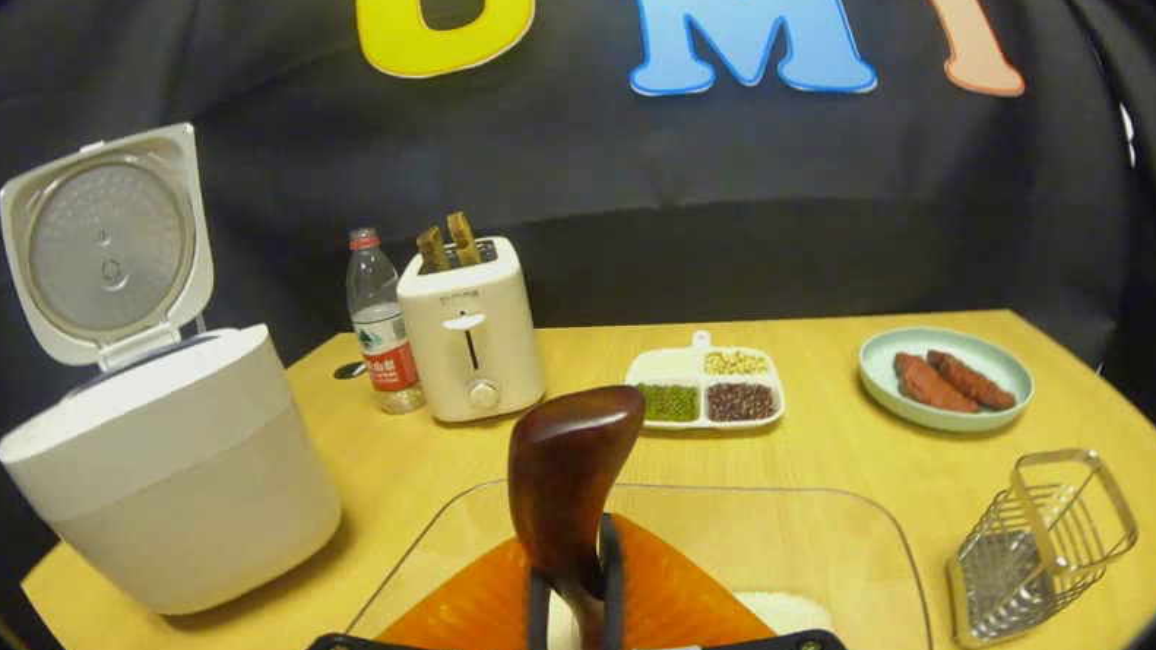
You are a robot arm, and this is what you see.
<question>Reading the photo left to right like a line of English text, do you come to the bottle at [370, 268] after or before the photo's centre?</question>
<answer>before</answer>
<question>Would the bottle at [370, 268] be right of centre in a horizontally flipped copy of this image?</question>
<answer>yes</answer>
